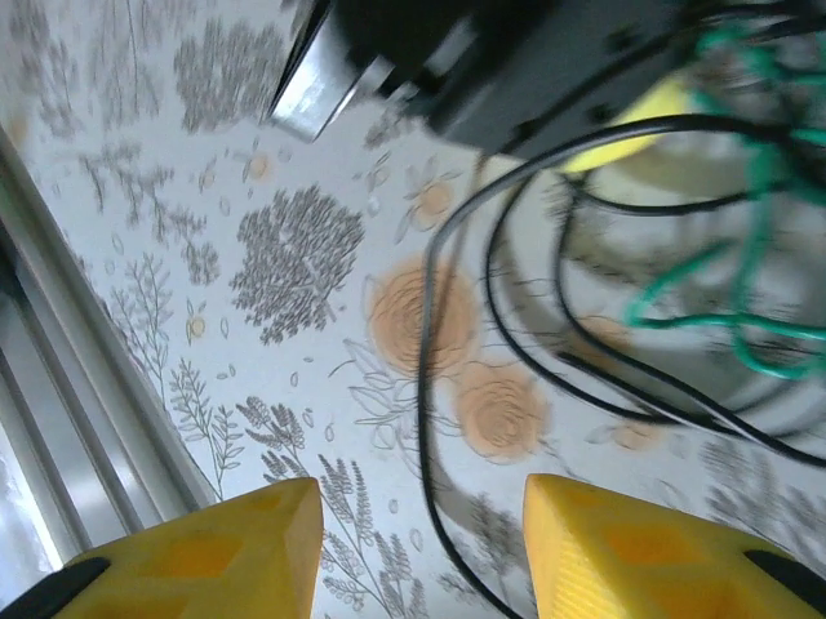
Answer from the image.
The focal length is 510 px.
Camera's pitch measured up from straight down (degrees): 22 deg
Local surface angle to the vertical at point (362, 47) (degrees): 26 deg
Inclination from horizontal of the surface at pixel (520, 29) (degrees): 29 deg
